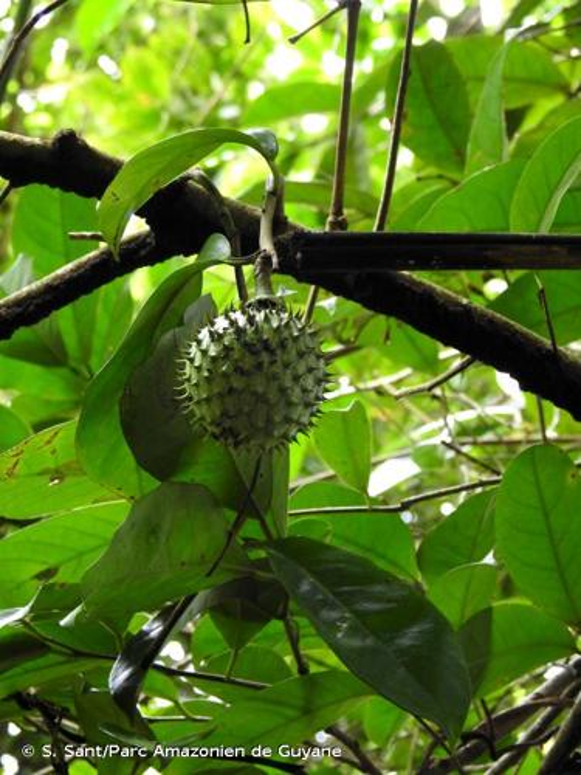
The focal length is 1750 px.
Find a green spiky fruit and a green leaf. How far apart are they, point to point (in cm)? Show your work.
Green spiky fruit: at (253, 377), depth ~ 70.4 cm
Green leaf: at (116, 374), depth ~ 68.3 cm
Gap in the image plane ~ 5.3 cm
Depth gap = 70.4 - 68.3 = 2.1 cm
Straight-line distance = sqrt(gap in the image plane**2 + depth gap**2) = sqrt(5.3**2 + 2.1**2) = 5.7 cm
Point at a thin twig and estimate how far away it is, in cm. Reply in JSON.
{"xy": [400, 504], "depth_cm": 85.7}
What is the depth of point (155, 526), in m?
0.654
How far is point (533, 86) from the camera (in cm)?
108.0
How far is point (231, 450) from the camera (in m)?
0.696
